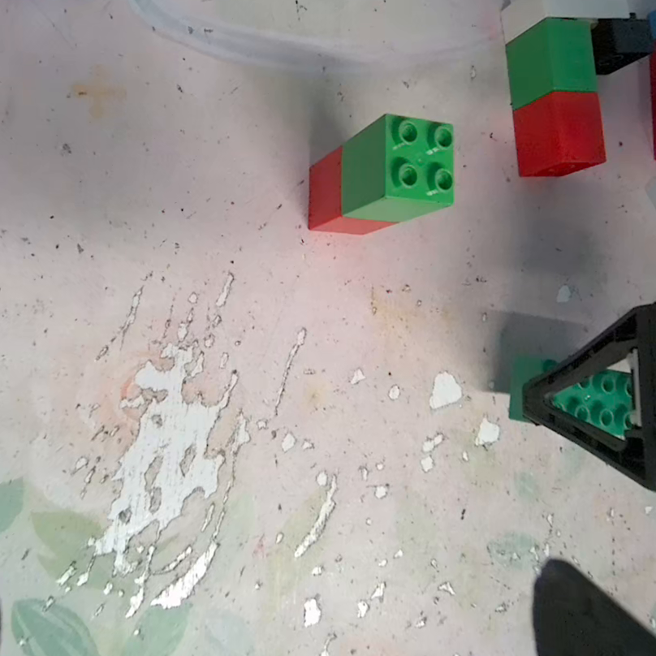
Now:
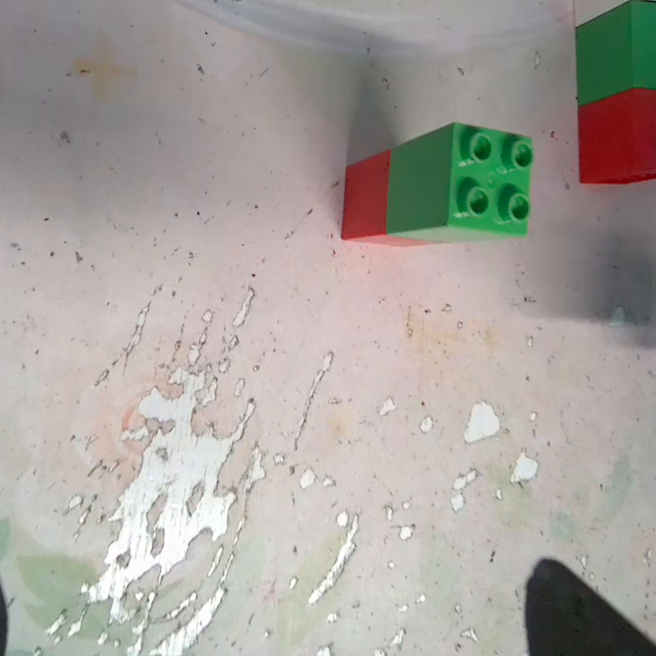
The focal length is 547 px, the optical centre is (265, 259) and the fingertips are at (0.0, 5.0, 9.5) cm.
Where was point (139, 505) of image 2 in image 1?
[137, 466]
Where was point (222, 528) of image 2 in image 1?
[213, 488]
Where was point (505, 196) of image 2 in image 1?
[432, 171]
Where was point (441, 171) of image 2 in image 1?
[378, 155]
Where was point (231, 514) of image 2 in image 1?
[221, 474]
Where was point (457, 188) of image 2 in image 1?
[391, 167]
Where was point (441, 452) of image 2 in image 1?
[409, 418]
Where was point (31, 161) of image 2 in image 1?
[38, 169]
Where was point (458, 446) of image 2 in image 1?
[424, 412]
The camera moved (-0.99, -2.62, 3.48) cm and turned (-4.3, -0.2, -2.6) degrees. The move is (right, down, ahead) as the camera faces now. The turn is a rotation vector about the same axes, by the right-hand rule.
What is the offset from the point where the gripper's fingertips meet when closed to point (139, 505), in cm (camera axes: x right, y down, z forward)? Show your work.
In image 1: (137, 466)
Lens distortion: small
With the camera's turn undone = (137, 466) rotated by (4.3, 0.2, 2.6) degrees = (134, 414)
Disparity in y = 414 - 505 = -91 px
Pixels from centre = 414 - 259 = 155 px
Depth = (focal length · move down - pixels from centre · move ahead) / disparity = (547 · (-2.62) - 155 · 3.48) / (-91) = (-1433.14 - 539.4) / (-91) = -1972.54 / (-91) = 21.7 cm
Right of the camera ≈ -5.0 cm
Down from the camera ≈ 9.0 cm
Offset = (right, down, depth) - fingertips = (-5.0, 9.0, 21.7) - (0.0, 5.0, 9.5) = (-5.0, 4.0, 12.2) cm
Would the fingertips close on that exact spot? no
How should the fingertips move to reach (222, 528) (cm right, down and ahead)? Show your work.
In image 1: (213, 488)
Lens distortion: small
With the camera's turn undone = (213, 488) rotated by (4.3, 0.2, 2.6) degrees = (207, 439)
Disparity in y = 439 - 528 = -89 px
Pixels from centre = 439 - 259 = 180 px
Depth = (focal length · move down - pixels from centre · move ahead) / disparity = (547 · (-2.62) - 180 · 3.48) / (-89) = (-1433.14 - 626.4) / (-89) = -2059.54 / (-89) = 23.1 cm
Right of the camera ≈ -1.8 cm
Down from the camera ≈ 10.6 cm
Offset = (right, down, depth) - fingertips = (-1.8, 10.6, 23.1) - (0.0, 5.0, 9.5) = (-1.8, 5.6, 13.6) cm
Would the fingertips close on that exact spot? no
